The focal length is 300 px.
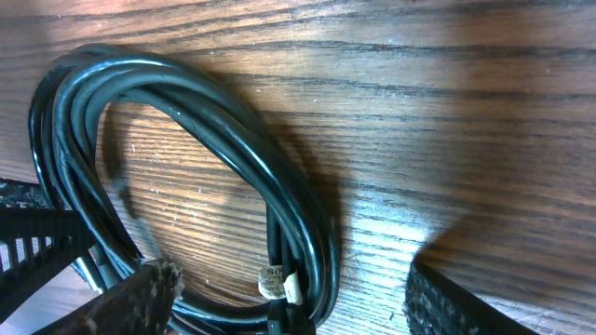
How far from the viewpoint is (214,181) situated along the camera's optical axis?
11.6 cm

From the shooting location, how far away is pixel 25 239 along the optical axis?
116 mm

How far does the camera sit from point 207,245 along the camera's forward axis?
13.3 centimetres

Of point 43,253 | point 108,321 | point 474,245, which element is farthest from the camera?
point 43,253

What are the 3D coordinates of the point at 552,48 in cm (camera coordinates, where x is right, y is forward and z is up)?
(5.3, 6.2, 2.4)

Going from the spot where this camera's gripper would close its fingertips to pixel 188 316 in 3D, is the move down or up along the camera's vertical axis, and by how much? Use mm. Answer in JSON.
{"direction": "down", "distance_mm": 35}

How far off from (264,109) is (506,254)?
81 millimetres

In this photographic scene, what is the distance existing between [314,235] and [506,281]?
56 mm

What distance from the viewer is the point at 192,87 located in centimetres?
9.2

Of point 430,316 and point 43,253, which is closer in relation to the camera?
point 430,316

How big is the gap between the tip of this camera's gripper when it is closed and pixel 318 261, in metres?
0.009

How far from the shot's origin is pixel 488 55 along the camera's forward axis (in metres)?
0.067

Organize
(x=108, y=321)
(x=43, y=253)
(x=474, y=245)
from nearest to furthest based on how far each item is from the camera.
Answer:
1. (x=108, y=321)
2. (x=474, y=245)
3. (x=43, y=253)

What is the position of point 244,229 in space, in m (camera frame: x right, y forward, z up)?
(-0.020, 0.119, -0.025)

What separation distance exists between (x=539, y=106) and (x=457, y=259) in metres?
0.046

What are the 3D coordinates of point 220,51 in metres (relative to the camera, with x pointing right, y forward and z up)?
(-0.023, 0.093, 0.035)

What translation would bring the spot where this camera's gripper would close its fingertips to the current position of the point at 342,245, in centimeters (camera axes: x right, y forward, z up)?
(1.6, 0.8, 0.8)

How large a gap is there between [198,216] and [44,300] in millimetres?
227

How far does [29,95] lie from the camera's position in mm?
144

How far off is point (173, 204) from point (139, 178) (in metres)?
0.020

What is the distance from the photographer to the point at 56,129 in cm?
12.0

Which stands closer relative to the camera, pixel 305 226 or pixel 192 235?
pixel 305 226

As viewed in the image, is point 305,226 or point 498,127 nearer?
point 498,127

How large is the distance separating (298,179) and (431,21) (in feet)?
0.176

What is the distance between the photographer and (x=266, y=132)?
9.6 centimetres

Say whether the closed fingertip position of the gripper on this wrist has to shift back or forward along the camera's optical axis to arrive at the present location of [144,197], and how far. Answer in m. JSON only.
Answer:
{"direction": "forward", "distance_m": 0.043}

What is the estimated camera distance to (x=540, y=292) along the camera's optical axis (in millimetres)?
82
